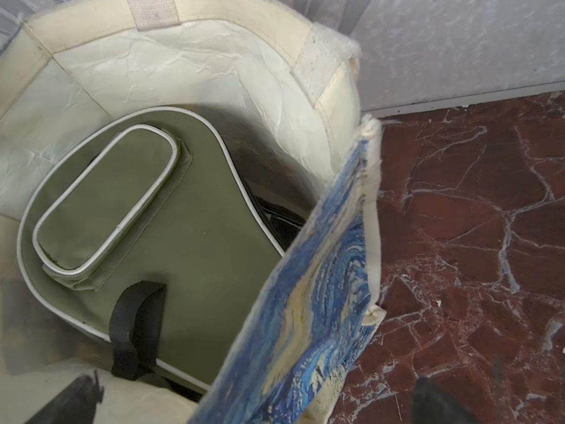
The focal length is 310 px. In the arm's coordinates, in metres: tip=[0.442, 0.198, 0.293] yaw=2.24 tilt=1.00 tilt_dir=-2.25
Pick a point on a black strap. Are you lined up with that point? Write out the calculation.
Black strap: pixel (135, 332)
Where the gripper would land if lowered straight down: (315, 392)
Gap right in the picture ≈ -0.119 m
Gap up in the picture ≈ 0.034 m
Picture right, in the arm's axes = (cos(yaw), sin(yaw)) = (cos(2.24), sin(2.24)) = (-0.620, 0.784)
Picture up, in the arm's axes = (-sin(yaw), cos(yaw)) = (-0.784, -0.620)
Move = gap right · picture right + gap up · picture up = -0.119 · (-0.620, 0.784) + 0.034 · (-0.784, -0.620) = (0.047, -0.114) m
New position = tip + move = (0.442, 0.198) + (0.047, -0.114) = (0.489, 0.084) m
Length of the move = √(0.047² + (-0.114)²) = 0.123 m
Lined up (within 0.02 m)? 0.123 ≥ 0.02, so no
